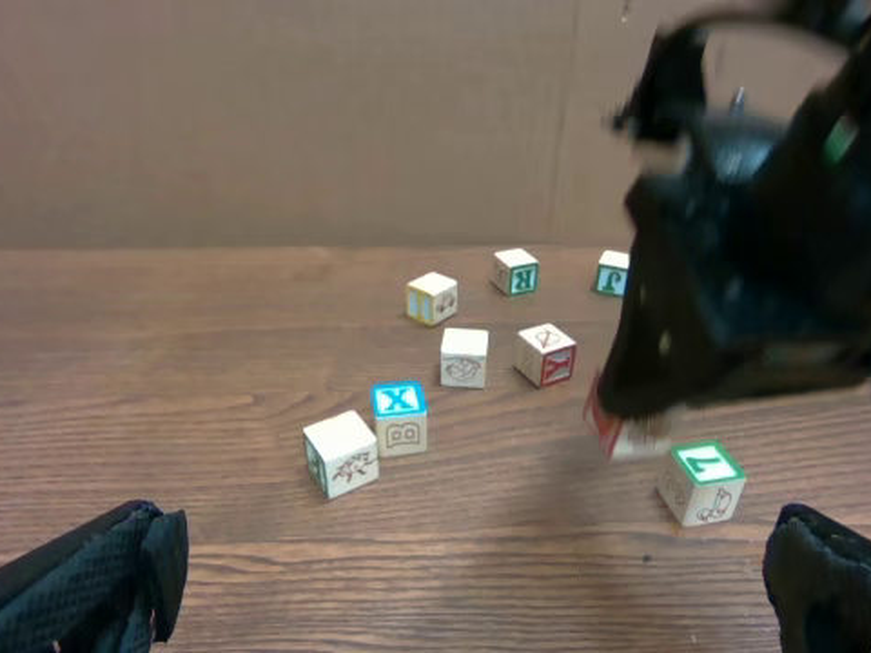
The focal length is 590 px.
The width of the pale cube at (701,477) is 0.044 m.
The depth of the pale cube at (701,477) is 0.296 m.
